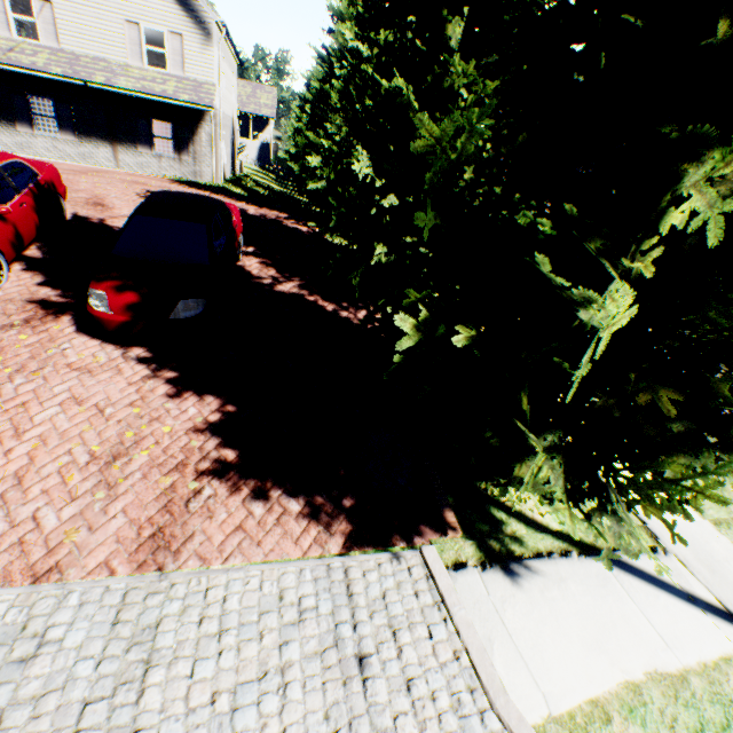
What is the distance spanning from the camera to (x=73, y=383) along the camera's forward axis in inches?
209

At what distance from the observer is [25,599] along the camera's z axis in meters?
3.29

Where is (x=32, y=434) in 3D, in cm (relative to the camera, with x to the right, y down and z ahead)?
(-416, 85, 457)

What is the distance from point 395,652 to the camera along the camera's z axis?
11.1 feet

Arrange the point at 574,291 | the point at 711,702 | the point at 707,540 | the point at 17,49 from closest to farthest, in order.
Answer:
the point at 574,291 < the point at 711,702 < the point at 707,540 < the point at 17,49

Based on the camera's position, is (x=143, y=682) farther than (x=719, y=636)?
No

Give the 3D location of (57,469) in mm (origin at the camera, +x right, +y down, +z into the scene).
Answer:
(-3612, 1200, 4289)

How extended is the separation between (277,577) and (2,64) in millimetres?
23408

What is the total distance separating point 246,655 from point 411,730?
147 cm

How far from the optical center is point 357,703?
3004mm

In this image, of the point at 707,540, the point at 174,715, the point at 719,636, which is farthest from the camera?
the point at 707,540

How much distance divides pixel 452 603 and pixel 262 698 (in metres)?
1.95

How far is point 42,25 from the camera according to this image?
1570cm

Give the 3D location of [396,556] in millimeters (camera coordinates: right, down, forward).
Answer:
(352, 2198, 4250)

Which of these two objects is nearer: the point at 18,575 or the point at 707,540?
the point at 18,575

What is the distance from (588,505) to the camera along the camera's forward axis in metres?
5.49

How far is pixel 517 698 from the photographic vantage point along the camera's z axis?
3.18 meters

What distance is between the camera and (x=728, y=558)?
16.2 feet

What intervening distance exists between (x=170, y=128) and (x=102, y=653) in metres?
26.3

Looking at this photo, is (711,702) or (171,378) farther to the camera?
(171,378)

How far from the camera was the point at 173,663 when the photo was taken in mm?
3045

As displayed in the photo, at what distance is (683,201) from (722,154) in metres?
1.45

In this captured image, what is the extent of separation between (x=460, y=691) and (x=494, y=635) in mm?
624
